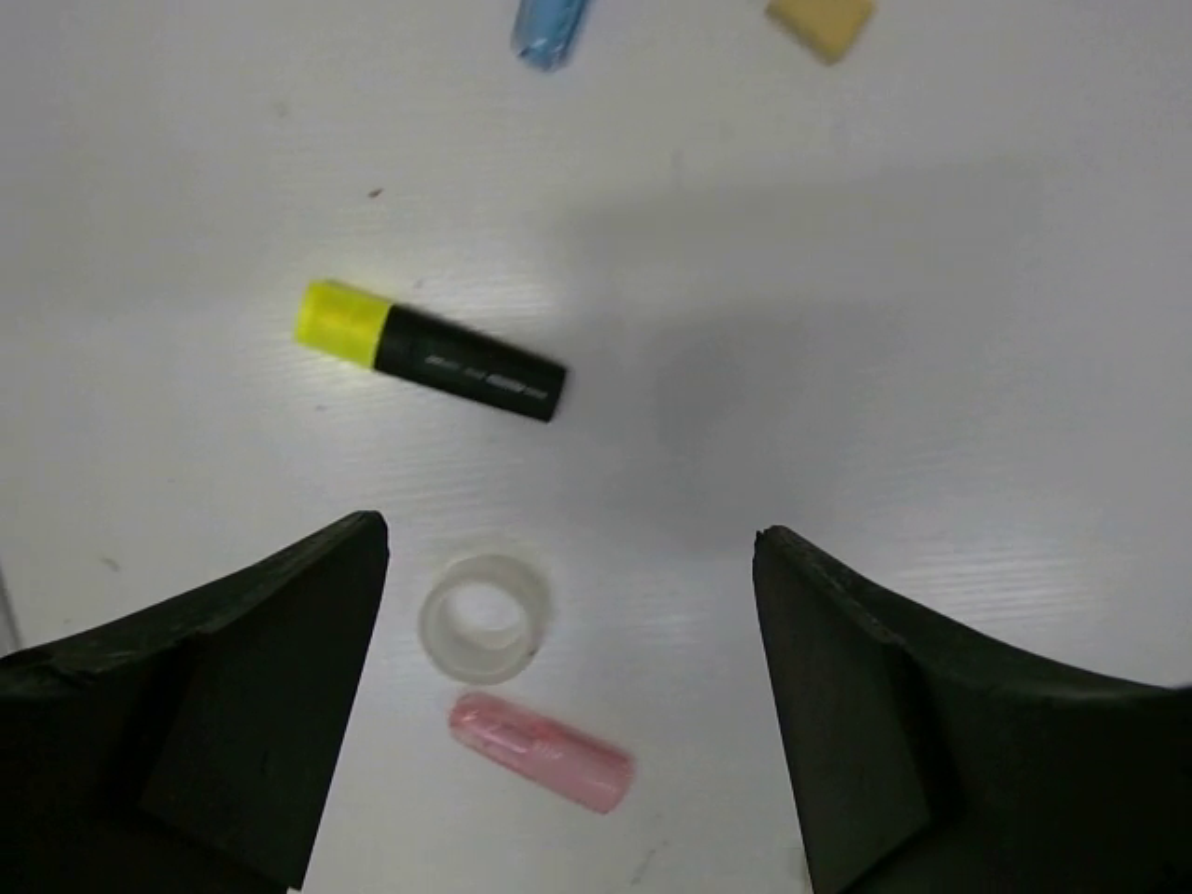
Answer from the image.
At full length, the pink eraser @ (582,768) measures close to 3.4 inches.
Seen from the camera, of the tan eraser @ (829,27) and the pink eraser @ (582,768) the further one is the pink eraser.
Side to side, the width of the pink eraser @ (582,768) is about 1.1 inches.
